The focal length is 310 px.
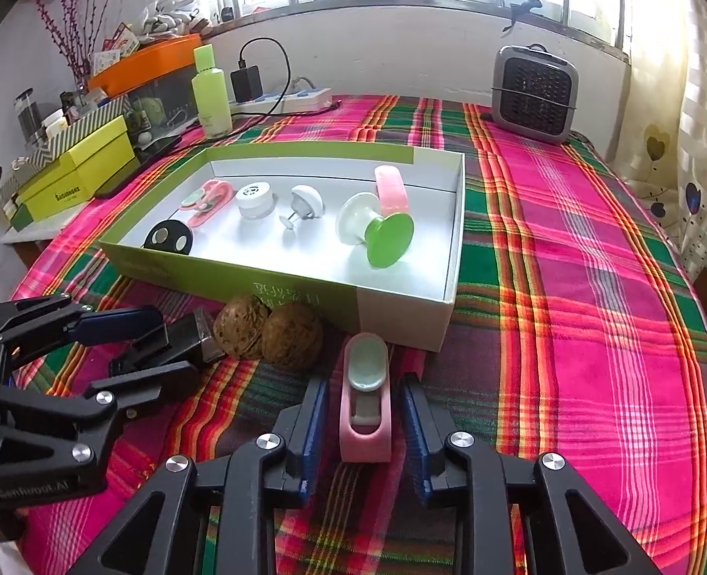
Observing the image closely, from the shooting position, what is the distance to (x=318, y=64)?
0.525 meters

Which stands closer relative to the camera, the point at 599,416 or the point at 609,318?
the point at 599,416

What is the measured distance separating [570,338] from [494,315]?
4.7 centimetres

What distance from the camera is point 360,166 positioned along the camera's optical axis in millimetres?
232

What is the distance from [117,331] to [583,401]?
0.802 feet

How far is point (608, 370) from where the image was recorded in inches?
4.54

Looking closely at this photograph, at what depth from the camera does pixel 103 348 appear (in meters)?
0.149

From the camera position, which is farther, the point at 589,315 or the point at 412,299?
the point at 589,315

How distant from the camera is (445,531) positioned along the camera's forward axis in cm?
8.2

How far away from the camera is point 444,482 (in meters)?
0.065

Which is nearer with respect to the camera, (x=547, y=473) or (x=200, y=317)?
(x=547, y=473)

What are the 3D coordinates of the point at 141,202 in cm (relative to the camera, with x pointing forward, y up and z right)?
(20.1, 7.3, -17.5)

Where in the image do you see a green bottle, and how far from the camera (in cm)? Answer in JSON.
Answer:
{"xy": [211, 96], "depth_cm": 34.9}

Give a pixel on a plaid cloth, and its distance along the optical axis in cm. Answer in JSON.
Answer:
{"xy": [586, 320], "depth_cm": 13.8}

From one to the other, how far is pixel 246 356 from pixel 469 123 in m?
0.411

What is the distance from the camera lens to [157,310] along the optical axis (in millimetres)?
152

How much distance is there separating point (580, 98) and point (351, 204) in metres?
0.642

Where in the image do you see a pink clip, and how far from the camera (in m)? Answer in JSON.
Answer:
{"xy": [364, 404], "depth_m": 0.104}

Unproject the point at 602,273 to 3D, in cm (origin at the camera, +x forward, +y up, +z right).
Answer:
(16.0, 1.3, 17.2)

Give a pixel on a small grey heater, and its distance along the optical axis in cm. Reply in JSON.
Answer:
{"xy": [535, 93], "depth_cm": 28.9}

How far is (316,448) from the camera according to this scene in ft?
0.268
